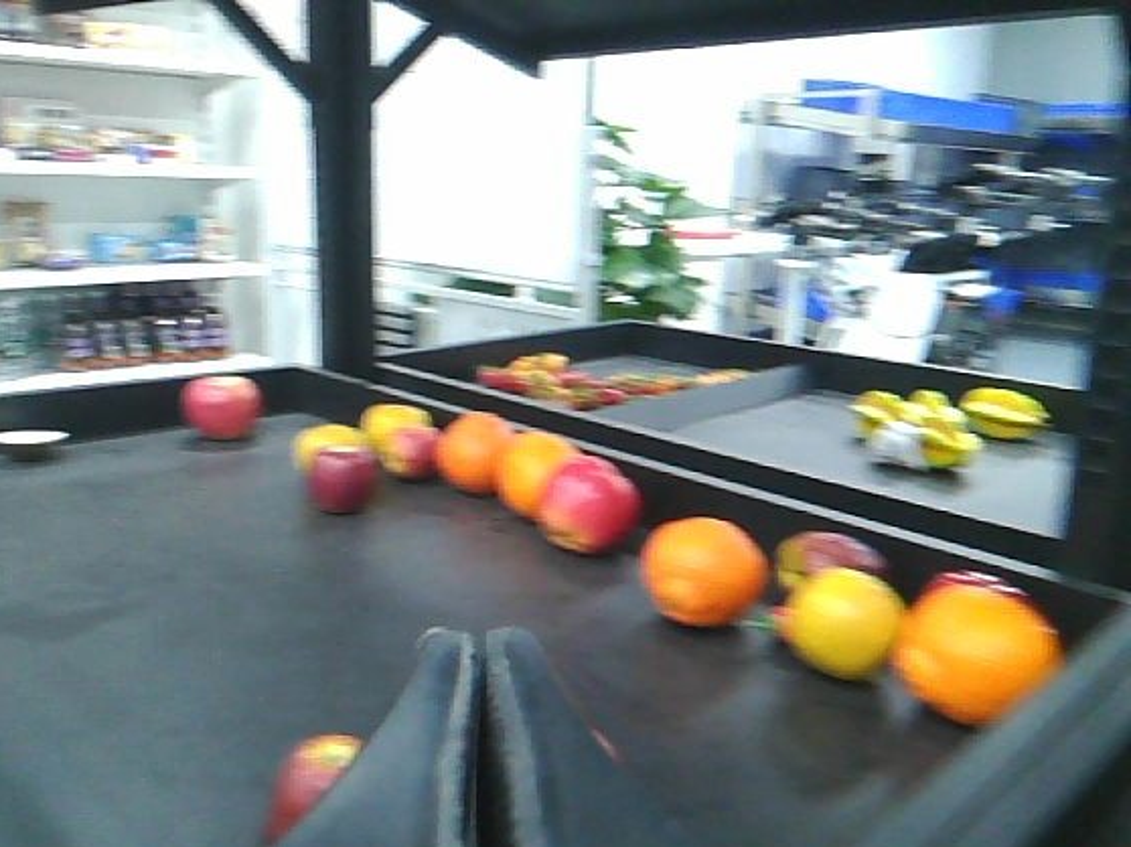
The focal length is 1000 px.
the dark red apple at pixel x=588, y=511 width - 9.5 centimetres
